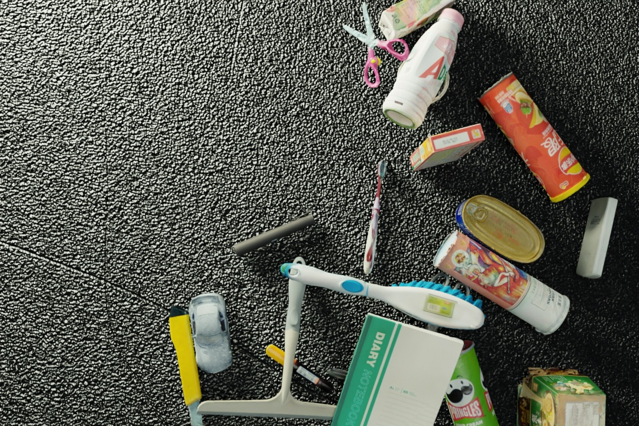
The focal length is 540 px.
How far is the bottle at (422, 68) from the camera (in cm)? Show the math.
Opposite edges: (462, 15), (391, 120)
True size parallel to the image plane ~ 20.0 cm
Size in pixels = sqrt((462 - 391)**2 + (120 - 15)**2) = 127 px
Depth = focal length * true size / size in pixels = 540 * 20.0 / 127 = 85.0 cm
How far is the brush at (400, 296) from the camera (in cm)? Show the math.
Opposite edges: (281, 265), (484, 315)
True size parallel to the image plane ~ 31.9 cm
Size in pixels = sqrt((484 - 281)**2 + (315 - 265)**2) = 209 px
Depth = focal length * true size / size in pixels = 540 * 31.9 / 209 = 82.4 cm
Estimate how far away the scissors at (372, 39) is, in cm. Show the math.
Opposite edges: (361, 5), (409, 54)
True size parallel to the image plane ~ 10.8 cm
Size in pixels = sqrt((409 - 361)**2 + (54 - 5)**2) = 69 px
Depth = focal length * true size / size in pixels = 540 * 10.8 / 69 = 84.5 cm
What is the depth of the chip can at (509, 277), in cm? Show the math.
Opposite edges: (441, 245), (564, 320)
True size parallel to the image plane ~ 23.0 cm
Size in pixels = sqrt((564 - 441)**2 + (320 - 245)**2) = 144 px
Depth = focal length * true size / size in pixels = 540 * 23.0 / 144 = 86.2 cm
